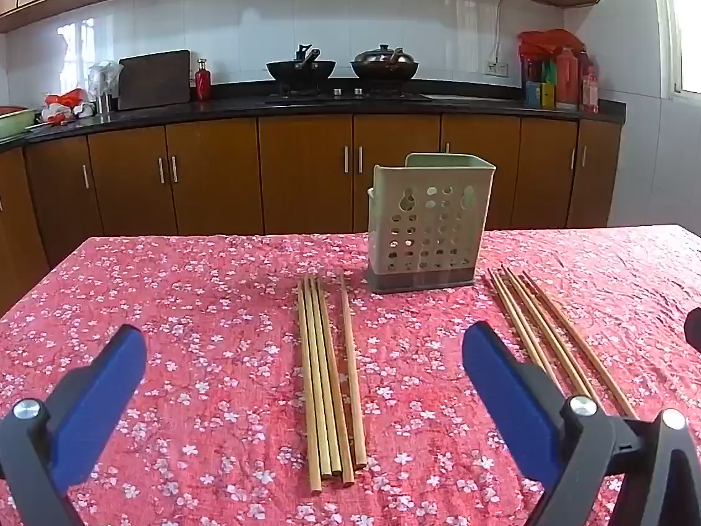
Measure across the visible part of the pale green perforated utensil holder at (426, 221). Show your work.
Real size ≈ 15.3 cm
Opposite edges: (429, 289), (433, 154)
Size in pixels = √((433 - 429)² + (289 - 154)²) = 135 px
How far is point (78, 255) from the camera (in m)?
0.500
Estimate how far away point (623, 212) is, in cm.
153.4
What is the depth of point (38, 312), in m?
0.351
